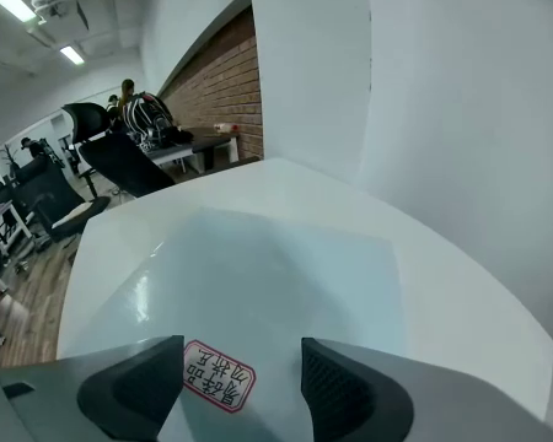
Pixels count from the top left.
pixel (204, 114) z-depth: 161.8 cm
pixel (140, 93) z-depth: 99.0 cm
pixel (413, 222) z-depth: 33.6 cm
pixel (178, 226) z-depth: 30.7 cm
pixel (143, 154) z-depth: 87.2 cm
